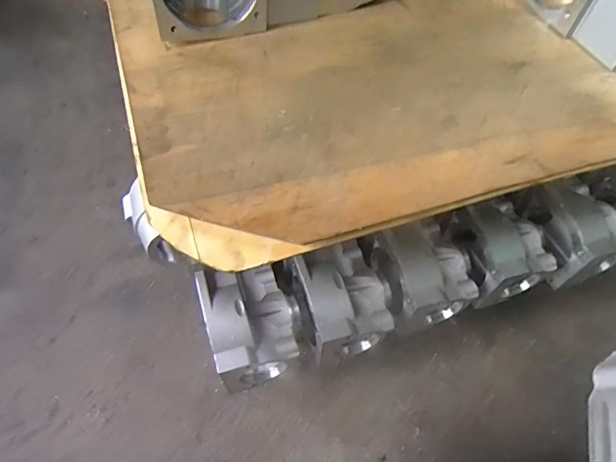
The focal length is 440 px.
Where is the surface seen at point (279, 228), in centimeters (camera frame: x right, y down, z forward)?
(-3.6, -0.3, 54.4)

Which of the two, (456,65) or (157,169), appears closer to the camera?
(157,169)

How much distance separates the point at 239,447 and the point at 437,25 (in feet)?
2.820

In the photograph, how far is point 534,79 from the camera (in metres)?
0.722

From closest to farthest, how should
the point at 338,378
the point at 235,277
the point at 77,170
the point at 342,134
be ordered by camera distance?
the point at 342,134, the point at 235,277, the point at 338,378, the point at 77,170

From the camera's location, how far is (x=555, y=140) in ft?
2.105

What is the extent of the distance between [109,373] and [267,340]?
1.491ft

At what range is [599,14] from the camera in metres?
0.733

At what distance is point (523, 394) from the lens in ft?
3.080

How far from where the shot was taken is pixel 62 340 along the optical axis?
0.954 m

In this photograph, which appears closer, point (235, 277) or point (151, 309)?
point (235, 277)

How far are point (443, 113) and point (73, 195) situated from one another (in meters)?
1.002

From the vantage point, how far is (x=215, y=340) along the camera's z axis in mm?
657

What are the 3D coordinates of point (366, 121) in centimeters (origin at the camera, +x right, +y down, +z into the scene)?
(8.4, -16.0, 65.1)

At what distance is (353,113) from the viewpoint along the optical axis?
65.8 centimetres

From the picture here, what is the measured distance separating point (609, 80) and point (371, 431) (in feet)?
2.452

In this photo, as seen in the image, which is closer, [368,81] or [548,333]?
[368,81]

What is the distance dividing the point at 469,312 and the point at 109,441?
2.671ft

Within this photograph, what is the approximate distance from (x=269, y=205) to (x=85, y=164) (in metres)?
0.855

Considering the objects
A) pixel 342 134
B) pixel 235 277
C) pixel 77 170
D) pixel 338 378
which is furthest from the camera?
pixel 77 170

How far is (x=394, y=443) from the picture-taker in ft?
2.893

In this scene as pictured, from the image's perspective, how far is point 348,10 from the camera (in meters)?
0.802

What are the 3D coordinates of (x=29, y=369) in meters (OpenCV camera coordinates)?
(-0.606, 0.300, 0.923)
